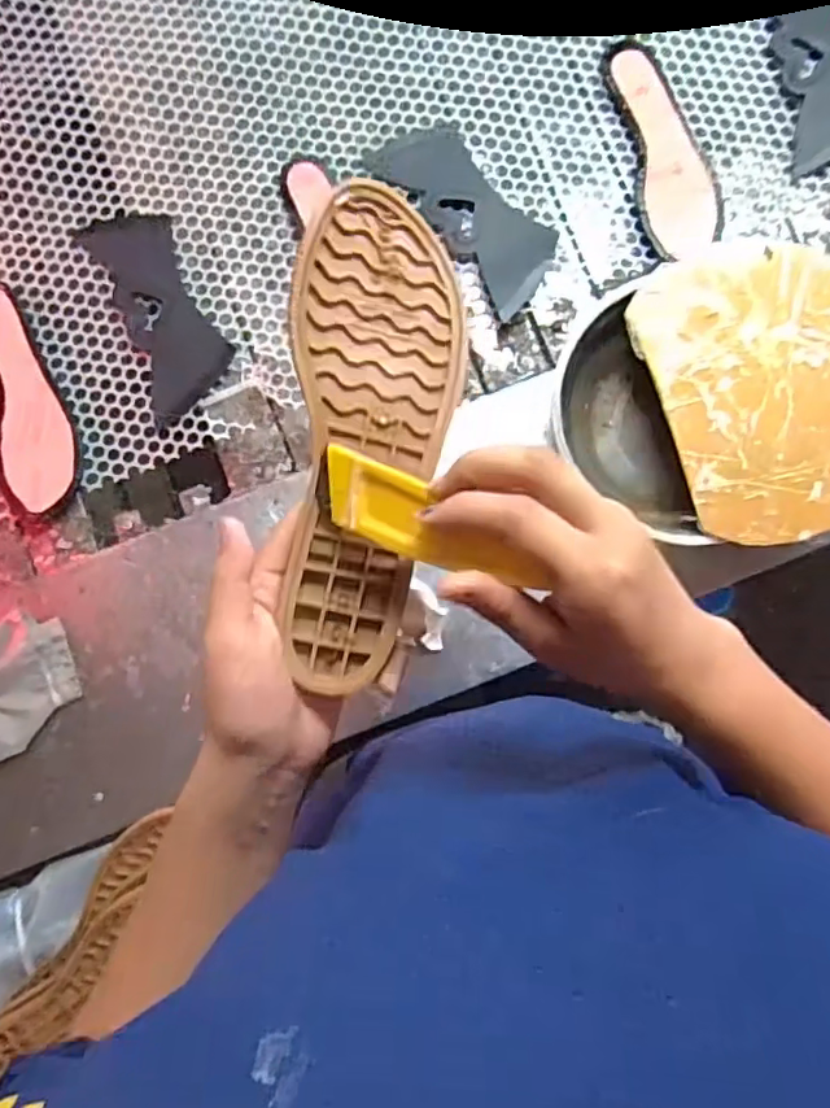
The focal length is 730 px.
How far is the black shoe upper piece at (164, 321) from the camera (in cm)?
70.8
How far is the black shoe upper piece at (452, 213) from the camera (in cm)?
70.2
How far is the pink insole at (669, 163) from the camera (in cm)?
70.0
